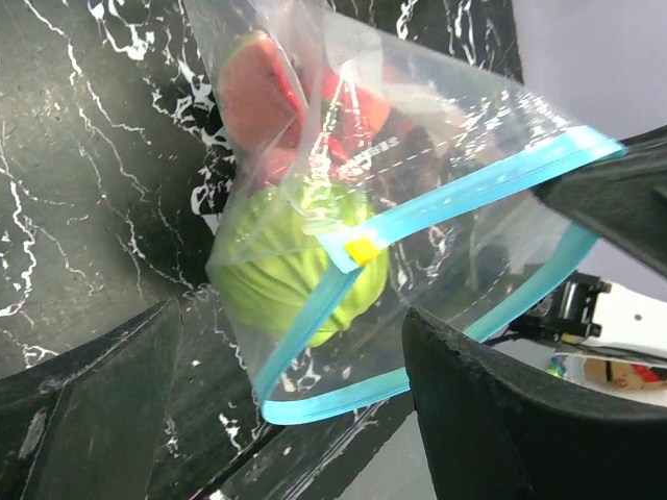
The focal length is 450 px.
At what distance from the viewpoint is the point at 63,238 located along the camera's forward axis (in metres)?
0.265

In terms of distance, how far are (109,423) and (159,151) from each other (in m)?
0.248

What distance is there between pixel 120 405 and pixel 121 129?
0.781 feet

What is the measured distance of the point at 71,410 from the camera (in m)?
0.075

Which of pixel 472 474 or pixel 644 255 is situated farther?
pixel 644 255

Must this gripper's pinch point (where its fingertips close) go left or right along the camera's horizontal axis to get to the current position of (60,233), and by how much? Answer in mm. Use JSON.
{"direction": "left", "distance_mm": 153}

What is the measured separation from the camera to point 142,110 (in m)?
0.292

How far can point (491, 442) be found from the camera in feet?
0.267

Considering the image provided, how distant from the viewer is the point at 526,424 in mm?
69

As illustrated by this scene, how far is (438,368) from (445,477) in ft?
0.081

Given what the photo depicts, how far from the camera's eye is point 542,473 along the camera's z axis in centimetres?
6.5

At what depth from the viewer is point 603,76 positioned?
0.640 metres

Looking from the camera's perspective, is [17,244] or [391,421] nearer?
[17,244]

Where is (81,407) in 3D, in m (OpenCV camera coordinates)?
(-0.046, 0.029, 0.078)

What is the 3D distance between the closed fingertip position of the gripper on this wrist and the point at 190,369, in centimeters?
22.0

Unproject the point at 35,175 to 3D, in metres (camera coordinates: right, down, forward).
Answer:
(-0.176, -0.044, 0.252)

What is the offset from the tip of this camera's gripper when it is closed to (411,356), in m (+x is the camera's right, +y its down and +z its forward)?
(0.038, 0.012, -0.012)

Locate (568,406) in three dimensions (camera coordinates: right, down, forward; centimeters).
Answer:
(3.4, 2.3, 6.8)

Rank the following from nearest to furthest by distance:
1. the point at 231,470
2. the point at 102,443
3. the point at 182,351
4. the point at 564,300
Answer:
the point at 102,443 → the point at 182,351 → the point at 231,470 → the point at 564,300

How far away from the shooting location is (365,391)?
22.7 centimetres

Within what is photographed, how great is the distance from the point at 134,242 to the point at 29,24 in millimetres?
141

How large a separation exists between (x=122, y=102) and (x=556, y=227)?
261mm

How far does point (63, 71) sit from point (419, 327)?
0.261 meters

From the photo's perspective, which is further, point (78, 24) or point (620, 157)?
point (78, 24)

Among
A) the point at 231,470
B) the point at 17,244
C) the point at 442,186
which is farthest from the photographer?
the point at 231,470

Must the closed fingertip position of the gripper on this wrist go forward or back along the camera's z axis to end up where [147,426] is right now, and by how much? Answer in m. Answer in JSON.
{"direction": "back", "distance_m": 0.035}

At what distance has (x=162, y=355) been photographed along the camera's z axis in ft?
0.409
